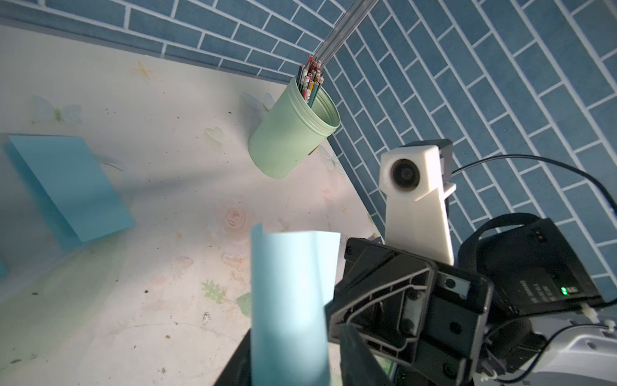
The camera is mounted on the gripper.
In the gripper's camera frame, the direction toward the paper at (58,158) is up.
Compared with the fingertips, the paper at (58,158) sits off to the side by 27 cm left.
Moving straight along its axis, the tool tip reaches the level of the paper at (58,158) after 17 cm.
